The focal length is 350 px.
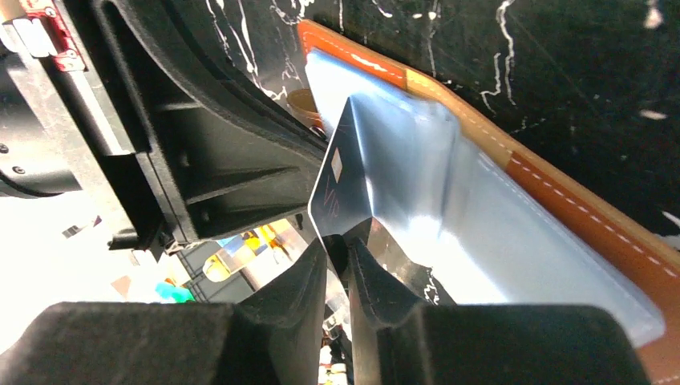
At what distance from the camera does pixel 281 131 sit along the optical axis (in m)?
0.144

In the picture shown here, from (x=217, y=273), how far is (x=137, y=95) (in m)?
0.808

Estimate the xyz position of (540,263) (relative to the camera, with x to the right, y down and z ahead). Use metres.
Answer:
(0.056, 0.019, 0.097)

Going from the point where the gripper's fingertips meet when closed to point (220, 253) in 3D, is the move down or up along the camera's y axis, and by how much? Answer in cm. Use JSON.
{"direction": "down", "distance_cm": 12.5}

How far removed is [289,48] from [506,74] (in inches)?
4.63

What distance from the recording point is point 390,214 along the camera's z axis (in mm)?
161

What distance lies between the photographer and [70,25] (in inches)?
3.59

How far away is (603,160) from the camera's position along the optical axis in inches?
3.07

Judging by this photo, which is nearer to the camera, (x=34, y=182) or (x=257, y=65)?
(x=34, y=182)

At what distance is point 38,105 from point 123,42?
0.031 m

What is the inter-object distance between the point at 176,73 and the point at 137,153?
3.4cm

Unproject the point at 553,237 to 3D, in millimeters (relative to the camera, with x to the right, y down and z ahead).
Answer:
(55, 11, 88)

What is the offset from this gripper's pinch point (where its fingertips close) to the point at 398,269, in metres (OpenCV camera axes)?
(0.042, 0.031, 0.089)

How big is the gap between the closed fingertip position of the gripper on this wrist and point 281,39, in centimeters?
10.3

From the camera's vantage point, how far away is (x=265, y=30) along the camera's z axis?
0.592 ft

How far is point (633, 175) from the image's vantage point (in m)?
0.074

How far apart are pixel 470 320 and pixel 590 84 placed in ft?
0.213

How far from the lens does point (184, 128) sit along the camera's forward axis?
0.441 feet

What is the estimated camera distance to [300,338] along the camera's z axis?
0.202 ft

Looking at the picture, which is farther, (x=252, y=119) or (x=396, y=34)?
(x=252, y=119)

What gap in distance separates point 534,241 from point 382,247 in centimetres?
14.6

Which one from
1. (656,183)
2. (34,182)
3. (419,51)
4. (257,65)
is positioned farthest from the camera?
(257,65)

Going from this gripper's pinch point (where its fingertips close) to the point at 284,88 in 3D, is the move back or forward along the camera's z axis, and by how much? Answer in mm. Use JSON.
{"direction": "forward", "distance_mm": 59}

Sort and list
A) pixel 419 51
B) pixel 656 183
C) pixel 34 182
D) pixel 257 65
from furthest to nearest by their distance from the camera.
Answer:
pixel 257 65 → pixel 34 182 → pixel 419 51 → pixel 656 183

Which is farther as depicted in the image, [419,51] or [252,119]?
[252,119]

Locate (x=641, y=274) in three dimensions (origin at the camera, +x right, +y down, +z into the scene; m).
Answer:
(0.066, 0.017, 0.076)

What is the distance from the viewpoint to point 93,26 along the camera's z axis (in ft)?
0.321
